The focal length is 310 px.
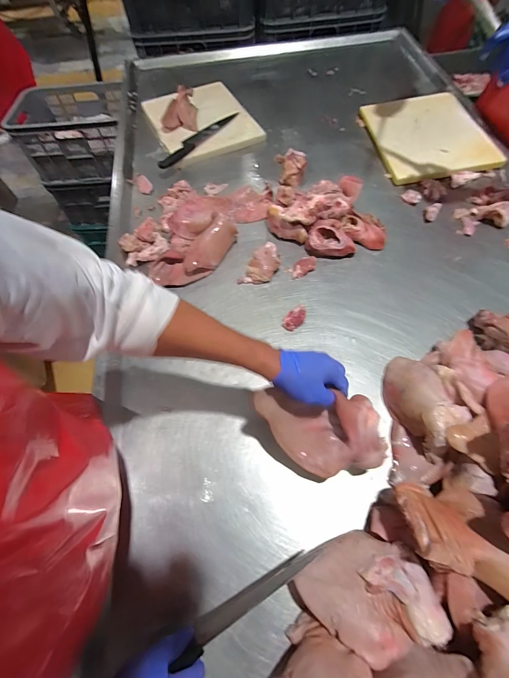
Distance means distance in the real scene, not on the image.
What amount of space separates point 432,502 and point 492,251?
0.618 m

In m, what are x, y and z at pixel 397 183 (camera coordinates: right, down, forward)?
(0.393, -0.427, 0.859)

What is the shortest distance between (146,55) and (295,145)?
77.1 centimetres

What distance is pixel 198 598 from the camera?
47.8 centimetres

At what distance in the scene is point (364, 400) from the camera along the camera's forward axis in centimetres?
50.0

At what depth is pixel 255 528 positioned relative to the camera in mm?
513

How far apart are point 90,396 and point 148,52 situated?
1.374 m

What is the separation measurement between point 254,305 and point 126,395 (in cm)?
33.2

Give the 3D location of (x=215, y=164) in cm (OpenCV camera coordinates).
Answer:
(-11.8, -52.7, 94.0)

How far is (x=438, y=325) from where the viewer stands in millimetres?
674

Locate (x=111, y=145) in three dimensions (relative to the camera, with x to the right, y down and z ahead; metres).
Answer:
(-0.607, -0.826, 1.333)

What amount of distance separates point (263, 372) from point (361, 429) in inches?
7.40

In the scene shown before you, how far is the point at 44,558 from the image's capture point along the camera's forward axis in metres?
0.224

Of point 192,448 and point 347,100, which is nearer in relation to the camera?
point 192,448

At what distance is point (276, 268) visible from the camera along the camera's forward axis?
729 millimetres

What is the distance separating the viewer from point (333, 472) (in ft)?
1.660

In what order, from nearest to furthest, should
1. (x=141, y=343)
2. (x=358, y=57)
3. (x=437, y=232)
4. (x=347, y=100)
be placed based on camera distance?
1. (x=141, y=343)
2. (x=437, y=232)
3. (x=347, y=100)
4. (x=358, y=57)

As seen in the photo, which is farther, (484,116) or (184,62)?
(184,62)

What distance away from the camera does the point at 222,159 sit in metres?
0.947

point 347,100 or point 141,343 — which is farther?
point 347,100

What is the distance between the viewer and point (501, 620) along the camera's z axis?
347 mm

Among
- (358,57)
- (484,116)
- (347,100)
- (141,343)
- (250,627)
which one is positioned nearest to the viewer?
(141,343)

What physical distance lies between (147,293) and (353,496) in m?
0.464
